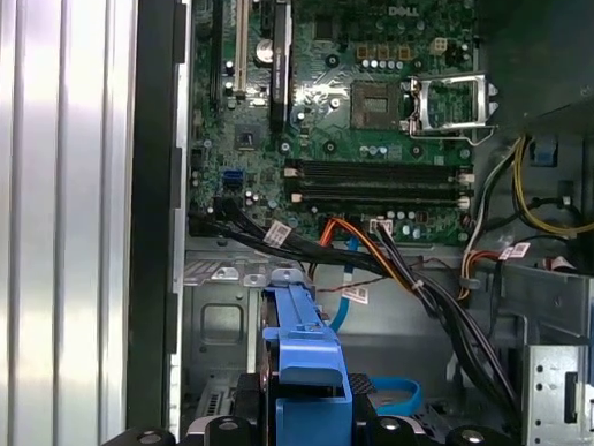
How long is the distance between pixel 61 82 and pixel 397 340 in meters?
0.386

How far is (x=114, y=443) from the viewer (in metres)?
0.101

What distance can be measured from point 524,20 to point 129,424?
38.2cm

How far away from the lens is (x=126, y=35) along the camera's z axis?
405 millimetres

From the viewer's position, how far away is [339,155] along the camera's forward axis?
39.9 cm

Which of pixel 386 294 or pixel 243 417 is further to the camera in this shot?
pixel 386 294

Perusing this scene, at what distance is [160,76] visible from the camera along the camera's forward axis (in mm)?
231

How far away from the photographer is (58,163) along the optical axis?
1.309ft

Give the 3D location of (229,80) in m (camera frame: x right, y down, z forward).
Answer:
(-0.058, -0.122, 0.387)

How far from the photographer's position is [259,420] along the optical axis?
124 millimetres

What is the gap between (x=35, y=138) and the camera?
1.301 feet

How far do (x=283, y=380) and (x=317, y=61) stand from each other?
0.329m

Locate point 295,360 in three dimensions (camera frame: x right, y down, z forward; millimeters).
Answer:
(-1, 38, 128)

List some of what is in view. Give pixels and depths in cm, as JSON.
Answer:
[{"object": "cage floor", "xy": [222, 323], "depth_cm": 40.4}]

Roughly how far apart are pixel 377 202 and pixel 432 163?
6.3 cm

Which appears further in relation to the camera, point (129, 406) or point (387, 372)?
point (387, 372)

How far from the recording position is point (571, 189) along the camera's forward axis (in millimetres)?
426

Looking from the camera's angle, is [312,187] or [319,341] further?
[312,187]
